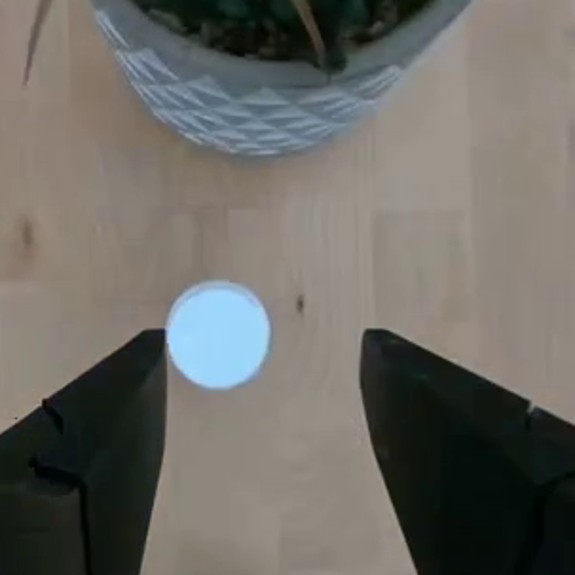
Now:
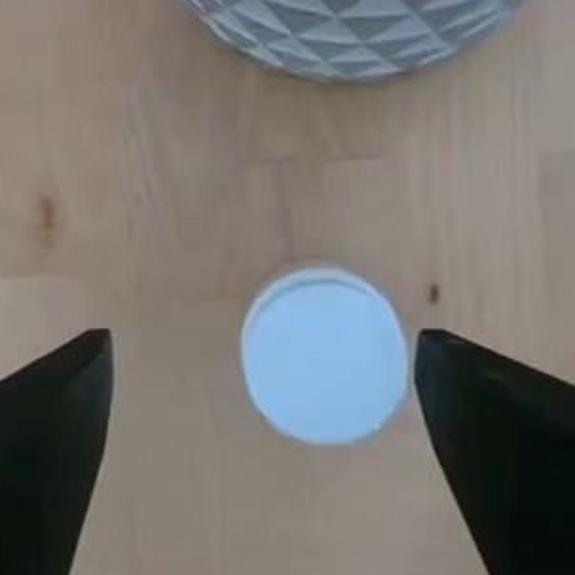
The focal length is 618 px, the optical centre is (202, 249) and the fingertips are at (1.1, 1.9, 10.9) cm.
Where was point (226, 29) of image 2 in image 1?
[167, 121]
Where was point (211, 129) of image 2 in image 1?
[151, 184]
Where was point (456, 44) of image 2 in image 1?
[315, 140]
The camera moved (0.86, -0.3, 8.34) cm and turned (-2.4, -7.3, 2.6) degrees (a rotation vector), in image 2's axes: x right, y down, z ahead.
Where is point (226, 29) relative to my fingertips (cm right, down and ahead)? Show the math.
Match in image 1: (167, 121)
Lens distortion: small
Corrected for the turn = (167, 121) rotated by (2.4, 7.3, -2.6) degrees = (239, 94)
Parallax in y = 94 - 29 = 65 px
Pixels from centre = 94 - 249 = -155 px
Depth = (focal length * move down - pixels from centre * move ahead) / parallax = (618 * (-0.3) - (-155) * 8.34) / 65 = (-185.4 - (-1292.7)) / 65 = 1107.3 / 65 = 17.0 cm
Right of the camera = (x - centre x) * depth / focal length = (226 - 202) * 17.0 / 618 = 0.7 cm
Down from the camera = (y - centre y) * depth / focal length = (29 - 249) * 17.0 / 618 = -6.1 cm
From the fingertips = (right, down, depth) - fingertips = (0.7, -6.1, 17.0) - (1.1, 1.9, 10.9) = (-0.4, -8.0, 6.1) cm
Would the fingertips close on that exact spot? no
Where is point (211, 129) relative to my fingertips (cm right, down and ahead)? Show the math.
Match in image 1: (151, 184)
Lens distortion: small
Corrected for the turn = (151, 184) rotated by (2.4, 7.3, -2.6) degrees = (226, 158)
Parallax in y = 158 - 129 = 29 px
Pixels from centre = 158 - 249 = -91 px
Depth = (focal length * move down - pixels from centre * move ahead) / parallax = (618 * (-0.3) - (-91) * 8.34) / 29 = (-185.4 - (-758.94)) / 29 = 573.54 / 29 = 19.8 cm
Right of the camera = (x - centre x) * depth / focal length = (211 - 202) * 19.8 / 618 = 0.3 cm
Down from the camera = (y - centre y) * depth / focal length = (129 - 249) * 19.8 / 618 = -3.8 cm
From the fingertips = (right, down, depth) - fingertips = (0.3, -3.8, 19.8) - (1.1, 1.9, 10.9) = (-0.8, -5.7, 8.9) cm
Would the fingertips close on that exact spot? no
